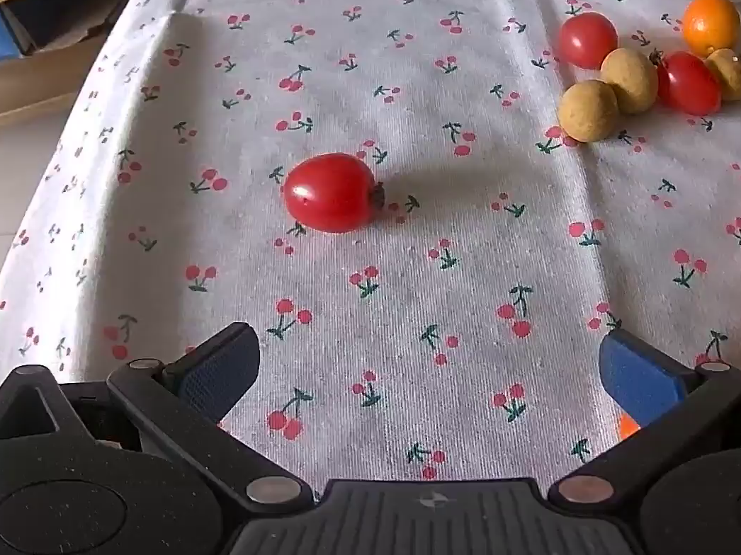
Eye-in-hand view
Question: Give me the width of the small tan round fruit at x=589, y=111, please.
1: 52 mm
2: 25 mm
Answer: 2

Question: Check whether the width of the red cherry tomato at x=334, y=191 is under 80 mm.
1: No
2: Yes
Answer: 2

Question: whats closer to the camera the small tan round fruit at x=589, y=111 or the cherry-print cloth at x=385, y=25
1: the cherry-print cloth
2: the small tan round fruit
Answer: 2

